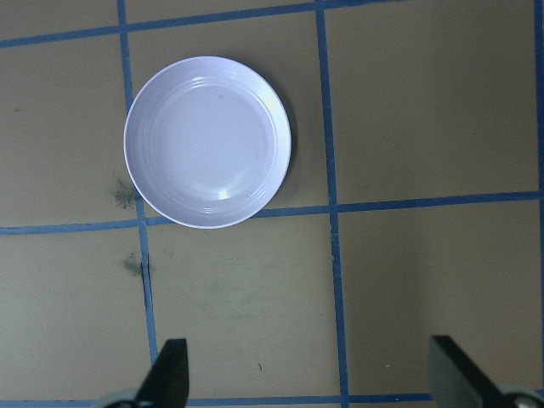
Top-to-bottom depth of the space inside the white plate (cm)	2.3
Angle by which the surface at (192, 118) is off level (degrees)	3
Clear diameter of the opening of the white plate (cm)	18.8
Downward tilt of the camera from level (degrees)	83
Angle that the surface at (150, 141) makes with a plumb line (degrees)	63
